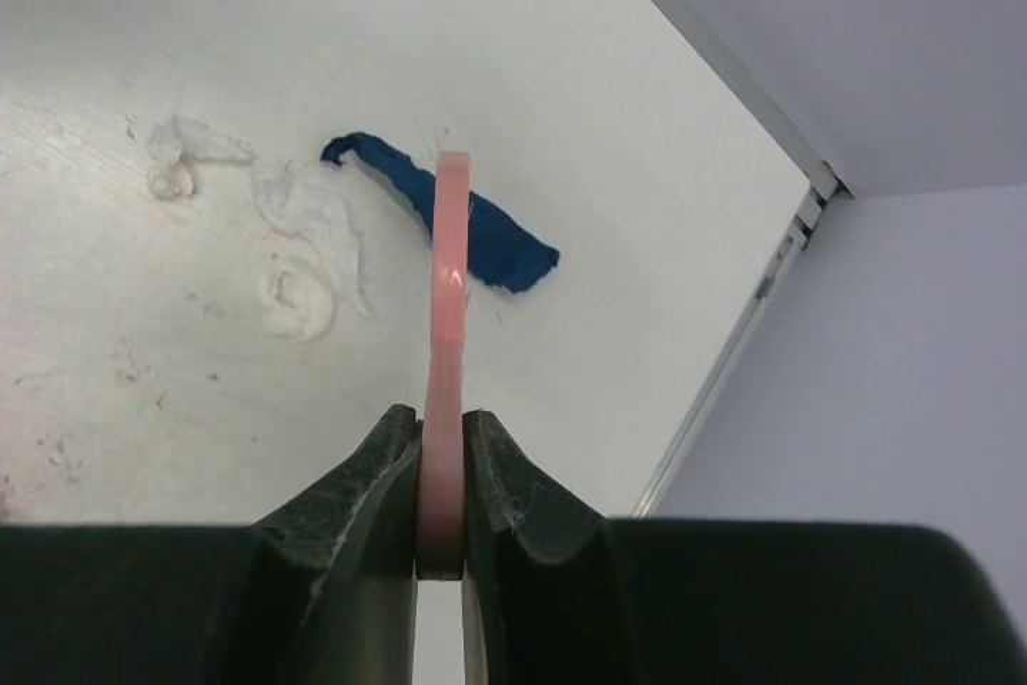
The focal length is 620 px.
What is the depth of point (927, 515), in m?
0.361
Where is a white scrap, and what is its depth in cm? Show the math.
Position in the image: (294, 293)
Edges: (294, 256), (294, 337)
Size in the image = 337 - 256 = 81 px
True size ≈ 4.6 cm
Depth = focal length · true size / size in the image = 620 · 4.6 / 81 = 35.2 cm
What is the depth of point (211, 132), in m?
0.325
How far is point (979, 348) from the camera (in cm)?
38.7
